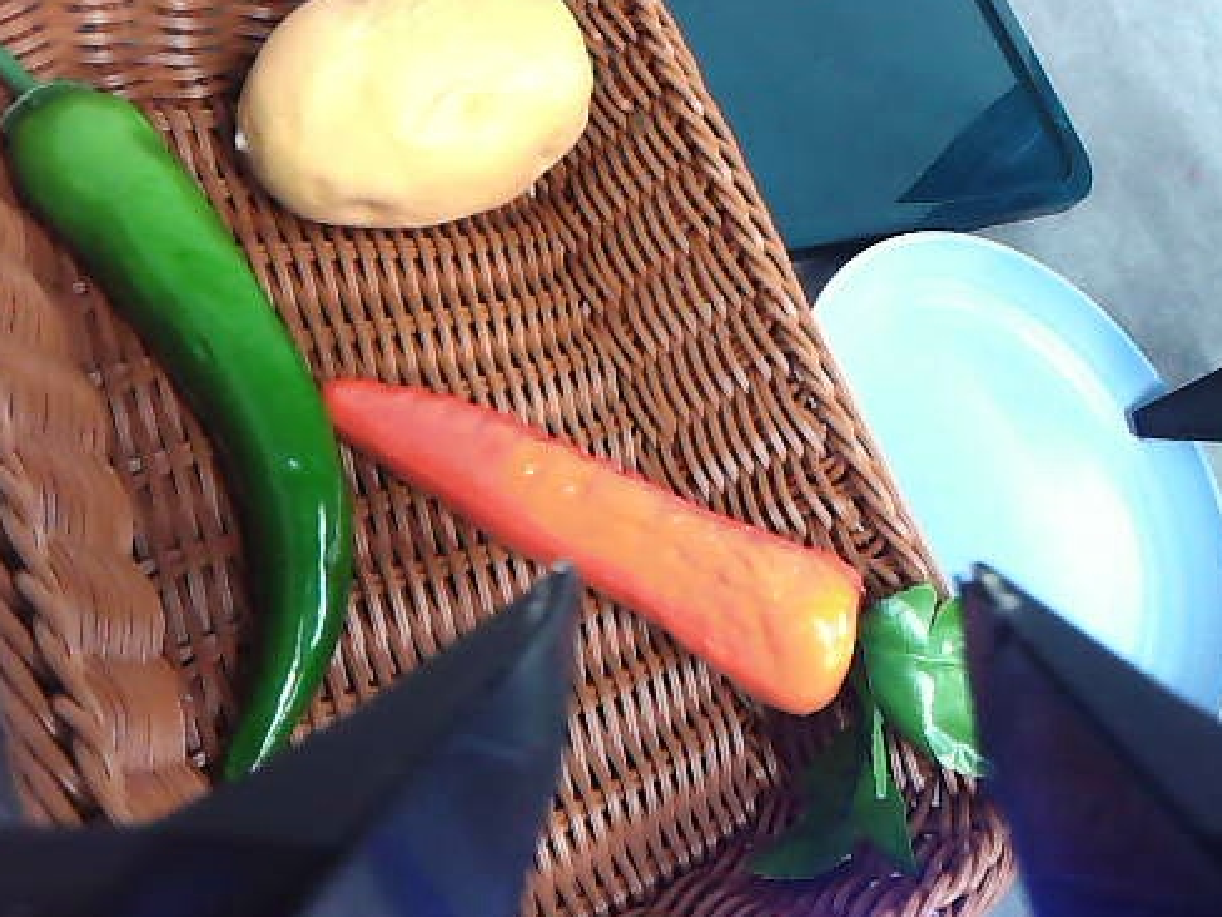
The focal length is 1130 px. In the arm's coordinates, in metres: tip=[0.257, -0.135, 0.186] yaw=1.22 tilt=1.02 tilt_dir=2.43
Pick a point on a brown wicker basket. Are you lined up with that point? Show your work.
Brown wicker basket: pixel (707, 309)
Where the gripper would land if lowered vertically: (383, 882)
Gap right in the picture: about 0.053 m
Gap up in the picture: about 0.146 m
Picture right, in the arm's axes = (cos(yaw), sin(yaw)) = (cos(1.22), sin(1.22)) = (0.344, 0.939)
Picture up, in the arm's axes = (-sin(yaw), cos(yaw)) = (-0.939, 0.344)
Move = gap right * picture right + gap up * picture up = 0.053 * (0.344, 0.939) + 0.146 * (-0.939, 0.344) = (-0.119, 0.100) m
New position = tip + move = (0.257, -0.135) + (-0.119, 0.100) = (0.138, -0.035) m
Length of the move = sqrt((-0.119)^2 + 0.100^2) = 0.155 m
Lined up (within 0.02 m)? 0.155 >= 0.02, so no
